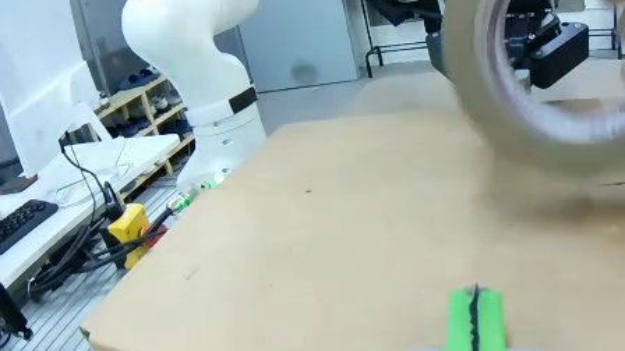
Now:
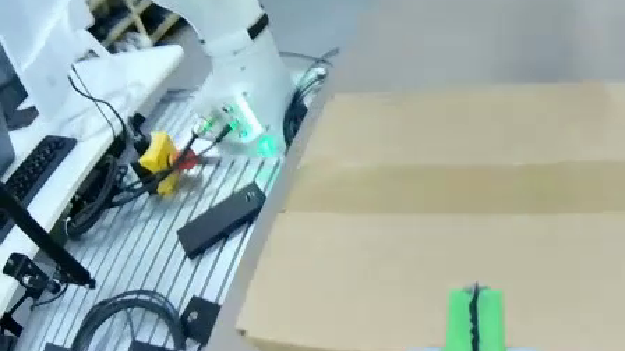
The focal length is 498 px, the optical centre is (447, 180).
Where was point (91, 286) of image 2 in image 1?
[25, 336]
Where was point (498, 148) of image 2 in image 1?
[464, 155]
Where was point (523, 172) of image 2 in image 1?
[493, 174]
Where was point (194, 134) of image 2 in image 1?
[169, 209]
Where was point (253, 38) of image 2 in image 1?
[236, 111]
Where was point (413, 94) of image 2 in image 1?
[375, 118]
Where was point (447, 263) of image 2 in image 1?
[370, 271]
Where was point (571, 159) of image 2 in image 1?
hidden
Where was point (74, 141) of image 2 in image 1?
[56, 206]
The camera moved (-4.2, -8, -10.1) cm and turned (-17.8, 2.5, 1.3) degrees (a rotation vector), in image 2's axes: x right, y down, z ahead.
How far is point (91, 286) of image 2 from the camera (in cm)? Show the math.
Match in image 1: (25, 336)
Lens distortion: too large to triangulate
Estimated depth ≈ 55.4 cm
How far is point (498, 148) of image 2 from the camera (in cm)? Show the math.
Match in image 1: (464, 155)
Lens distortion: small
Corrected for the turn = (464, 155) rotated by (17.8, -2.5, -1.3) degrees = (440, -8)
Parallax in y = -8 - 148 = -156 px
Pixels from centre = -8 - 180 = -188 px
Depth = (focal length × move down - pixels from centre × move ahead) / parallax = (498 × (-8) - (-188) × (-10.1)) / (-156) = (-3984 - 1898.8) / (-156) = -5882.8 / (-156) = 37.7 cm
